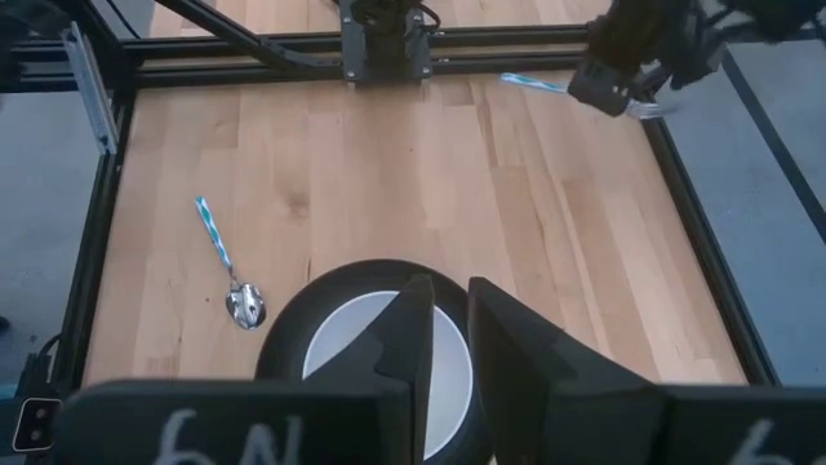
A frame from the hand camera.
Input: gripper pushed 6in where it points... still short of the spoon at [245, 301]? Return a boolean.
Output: True
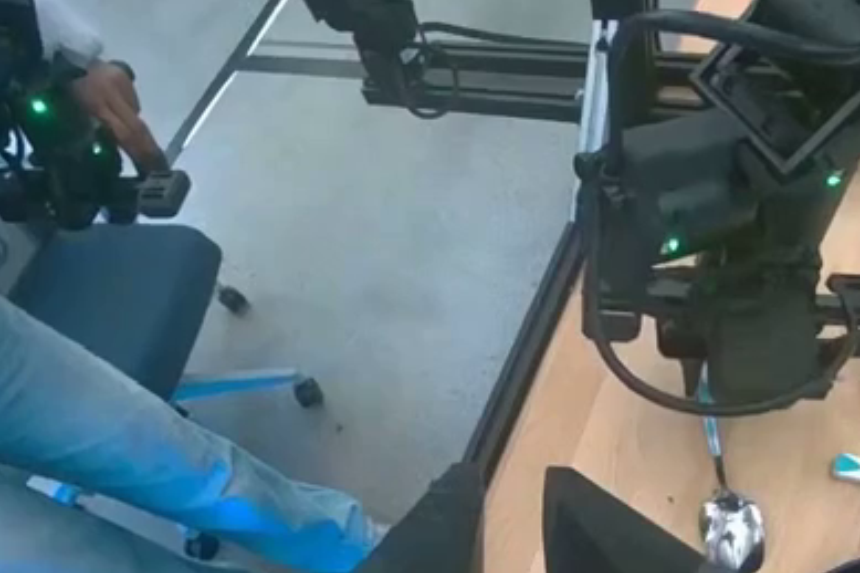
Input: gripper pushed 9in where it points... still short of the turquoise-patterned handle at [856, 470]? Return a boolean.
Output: True
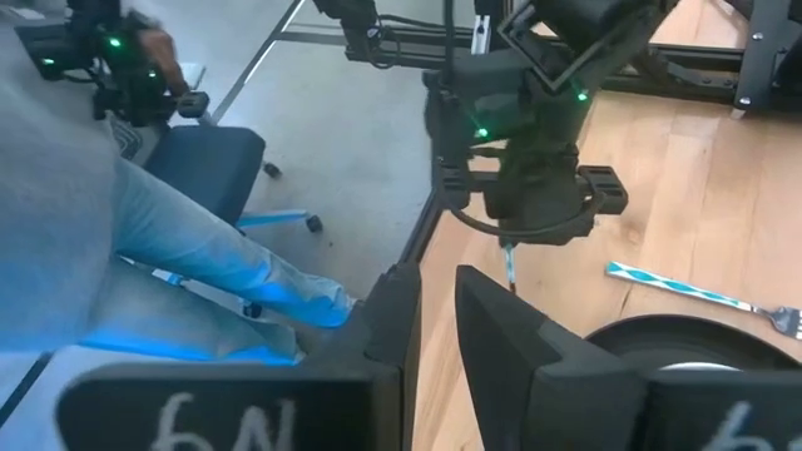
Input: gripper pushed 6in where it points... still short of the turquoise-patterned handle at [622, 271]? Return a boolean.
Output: True
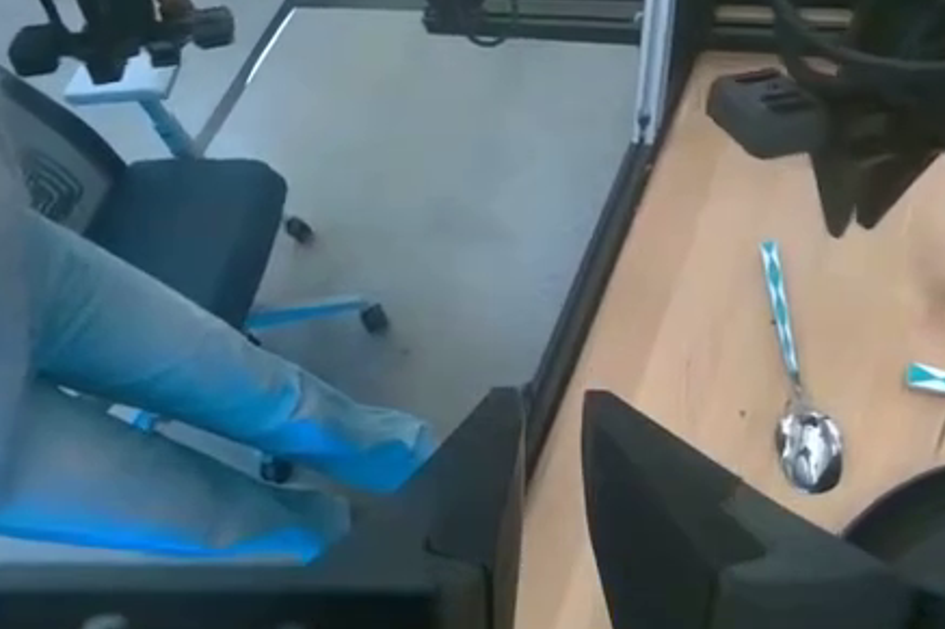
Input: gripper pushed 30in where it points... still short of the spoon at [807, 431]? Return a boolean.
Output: False
